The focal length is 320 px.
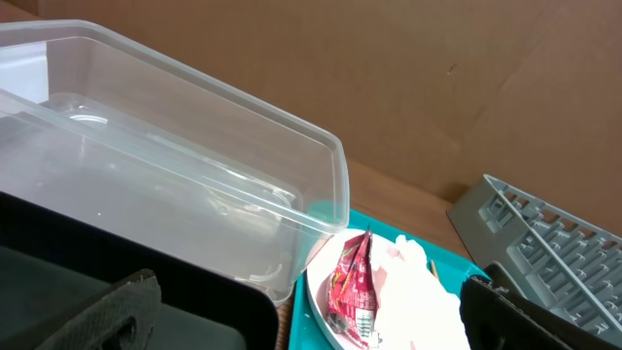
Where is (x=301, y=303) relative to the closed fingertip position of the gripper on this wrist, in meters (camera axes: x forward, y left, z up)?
(0.187, 0.009, -0.081)

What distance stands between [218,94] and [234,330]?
24.7cm

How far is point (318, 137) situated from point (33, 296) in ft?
0.930

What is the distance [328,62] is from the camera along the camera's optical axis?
1.802ft

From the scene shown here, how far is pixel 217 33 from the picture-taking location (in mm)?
535

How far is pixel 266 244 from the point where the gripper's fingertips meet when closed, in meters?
0.172

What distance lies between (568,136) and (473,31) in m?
0.295

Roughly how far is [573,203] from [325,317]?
699mm

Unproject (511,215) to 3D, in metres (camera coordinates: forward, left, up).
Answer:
(0.498, -0.316, -0.062)

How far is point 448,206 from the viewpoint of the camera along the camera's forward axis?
660mm

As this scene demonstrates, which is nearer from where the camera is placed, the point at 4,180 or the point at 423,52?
the point at 4,180

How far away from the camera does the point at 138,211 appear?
0.279 meters

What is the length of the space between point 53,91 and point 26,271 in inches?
8.83

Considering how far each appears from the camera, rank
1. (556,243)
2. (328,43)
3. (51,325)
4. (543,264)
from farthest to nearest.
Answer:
(556,243) → (328,43) → (543,264) → (51,325)

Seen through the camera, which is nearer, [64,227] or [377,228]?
[64,227]

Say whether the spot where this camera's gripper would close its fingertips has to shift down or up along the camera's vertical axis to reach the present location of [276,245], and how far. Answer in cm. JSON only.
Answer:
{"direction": "down", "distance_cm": 2.4}

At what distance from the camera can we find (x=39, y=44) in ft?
0.980

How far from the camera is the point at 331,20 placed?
516 millimetres

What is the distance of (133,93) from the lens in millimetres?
369

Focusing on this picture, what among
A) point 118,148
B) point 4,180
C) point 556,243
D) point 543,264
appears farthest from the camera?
point 556,243

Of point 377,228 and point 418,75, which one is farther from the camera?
point 418,75

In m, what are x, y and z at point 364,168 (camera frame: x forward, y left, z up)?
(0.624, -0.103, 0.015)

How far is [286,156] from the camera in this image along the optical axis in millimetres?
391

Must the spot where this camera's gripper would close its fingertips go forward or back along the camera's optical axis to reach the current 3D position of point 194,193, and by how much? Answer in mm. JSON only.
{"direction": "forward", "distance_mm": 149}

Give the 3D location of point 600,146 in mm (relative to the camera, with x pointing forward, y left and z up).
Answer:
(615, -566, 59)

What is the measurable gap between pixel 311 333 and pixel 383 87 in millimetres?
436

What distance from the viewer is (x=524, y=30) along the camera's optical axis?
51.4cm
